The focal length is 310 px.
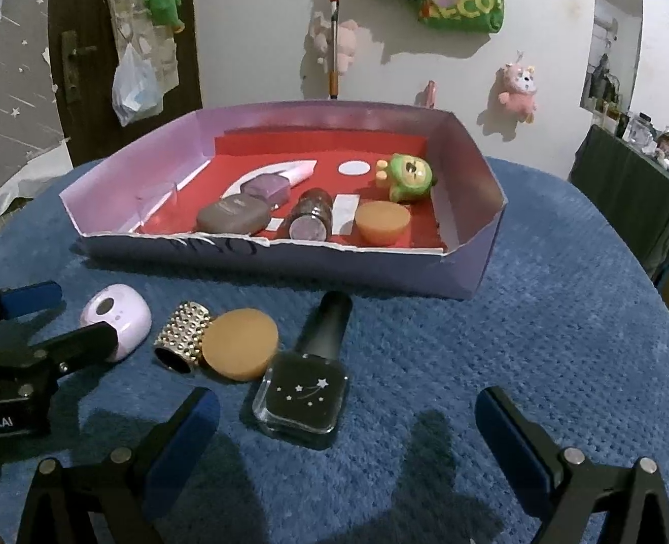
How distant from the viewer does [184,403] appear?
3.41 inches

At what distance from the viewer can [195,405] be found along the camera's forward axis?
8.7 centimetres

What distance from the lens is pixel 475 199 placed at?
0.602 ft

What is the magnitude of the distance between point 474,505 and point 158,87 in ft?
4.15

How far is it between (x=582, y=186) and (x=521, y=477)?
1528 millimetres

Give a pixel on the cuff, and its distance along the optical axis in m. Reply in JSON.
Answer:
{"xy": [183, 337], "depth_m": 0.132}

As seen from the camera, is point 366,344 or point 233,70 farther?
point 233,70

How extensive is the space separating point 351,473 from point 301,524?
3.0 cm

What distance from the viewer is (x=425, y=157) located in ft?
1.04

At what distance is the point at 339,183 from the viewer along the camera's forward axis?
29.0 cm

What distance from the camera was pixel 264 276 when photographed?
192 millimetres

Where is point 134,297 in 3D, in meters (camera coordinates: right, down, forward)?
(-0.117, 0.012, 0.154)

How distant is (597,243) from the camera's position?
0.23 m

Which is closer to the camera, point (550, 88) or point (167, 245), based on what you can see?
point (167, 245)

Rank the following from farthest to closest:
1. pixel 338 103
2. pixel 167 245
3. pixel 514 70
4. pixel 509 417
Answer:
1. pixel 514 70
2. pixel 338 103
3. pixel 167 245
4. pixel 509 417

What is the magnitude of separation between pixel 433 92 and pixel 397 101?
6.40 inches

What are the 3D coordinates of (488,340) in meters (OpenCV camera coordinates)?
(0.084, 0.036, 0.151)

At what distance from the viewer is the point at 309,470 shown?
0.346 ft

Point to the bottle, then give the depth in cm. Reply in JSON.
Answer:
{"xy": [310, 380], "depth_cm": 11.7}
